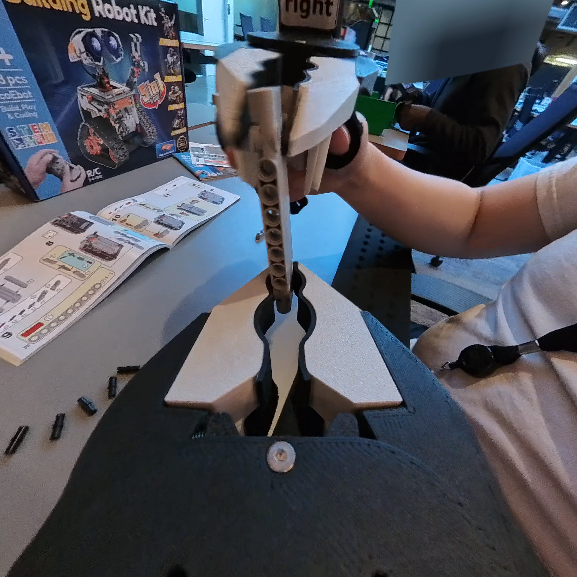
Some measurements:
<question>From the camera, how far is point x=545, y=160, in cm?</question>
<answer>341.3 centimeters</answer>
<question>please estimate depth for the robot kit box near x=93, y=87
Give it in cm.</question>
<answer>34.0 centimeters</answer>
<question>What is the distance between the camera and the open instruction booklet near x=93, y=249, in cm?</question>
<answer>27.2 centimeters</answer>
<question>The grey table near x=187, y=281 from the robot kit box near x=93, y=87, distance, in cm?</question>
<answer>31.8 centimeters</answer>
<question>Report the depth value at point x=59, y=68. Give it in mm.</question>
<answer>300 millimeters</answer>
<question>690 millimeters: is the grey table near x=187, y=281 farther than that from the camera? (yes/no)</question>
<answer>No</answer>
